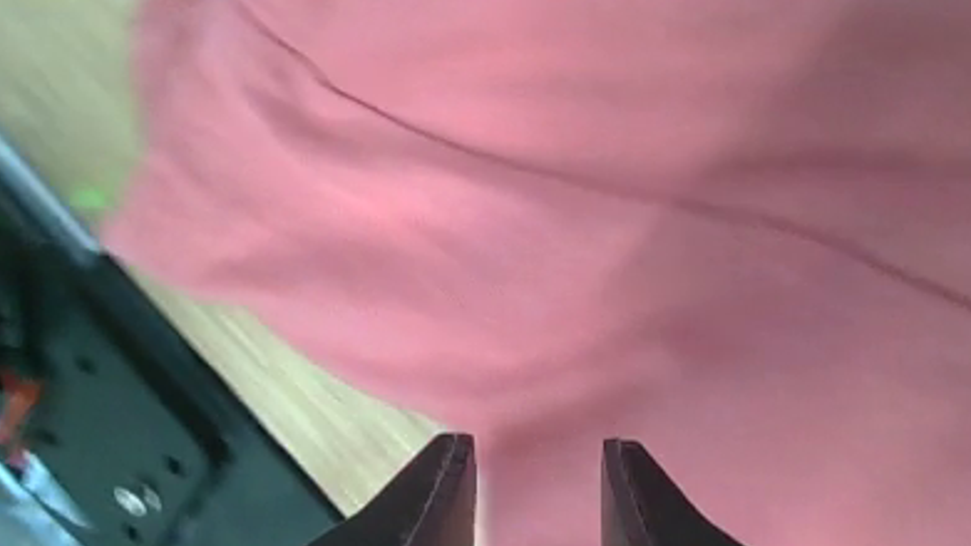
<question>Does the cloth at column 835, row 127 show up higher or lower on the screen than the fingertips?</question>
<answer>higher</answer>
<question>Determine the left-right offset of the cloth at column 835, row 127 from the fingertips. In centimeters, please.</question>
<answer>right 5.2</answer>
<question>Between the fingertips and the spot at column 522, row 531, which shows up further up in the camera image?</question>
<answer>the fingertips</answer>
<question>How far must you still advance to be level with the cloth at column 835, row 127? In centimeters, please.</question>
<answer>5.4</answer>
